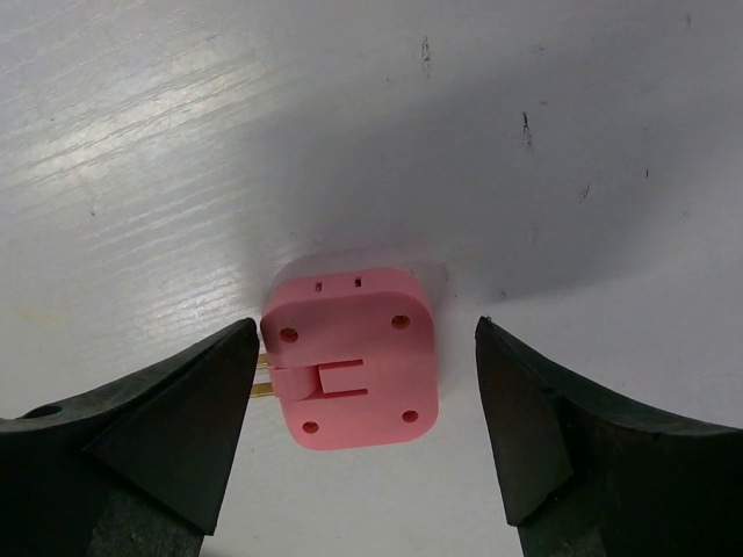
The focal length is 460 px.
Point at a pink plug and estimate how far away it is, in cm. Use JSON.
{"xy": [346, 335], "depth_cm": 14.6}
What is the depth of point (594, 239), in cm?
15.3
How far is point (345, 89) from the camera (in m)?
0.128
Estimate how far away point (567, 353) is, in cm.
17.4
